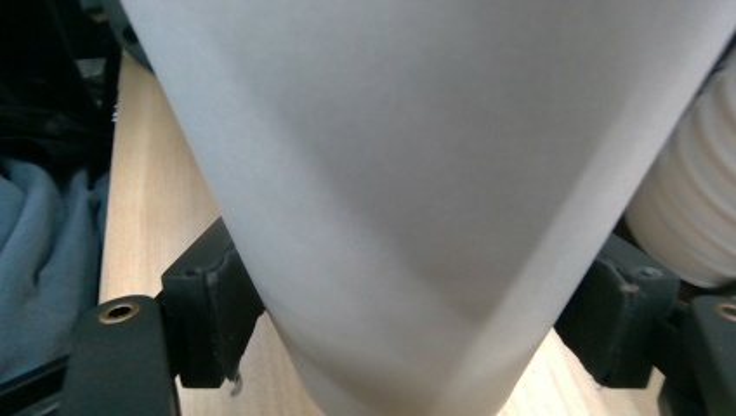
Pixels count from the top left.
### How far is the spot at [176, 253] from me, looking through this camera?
8.5 in

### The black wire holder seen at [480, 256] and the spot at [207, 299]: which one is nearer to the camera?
I can't spot any black wire holder.

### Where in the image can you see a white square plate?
I can't answer that: there isn't a white square plate in the photo.

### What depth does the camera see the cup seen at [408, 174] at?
1.7 in

